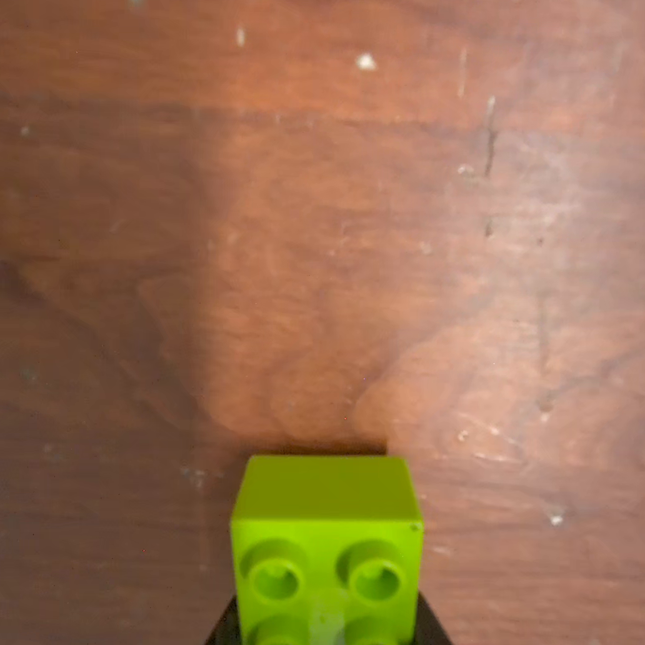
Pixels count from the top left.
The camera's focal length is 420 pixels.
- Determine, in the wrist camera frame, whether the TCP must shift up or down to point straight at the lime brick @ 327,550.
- Up.
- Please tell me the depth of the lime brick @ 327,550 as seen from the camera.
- Approx. 7.2 centimeters.
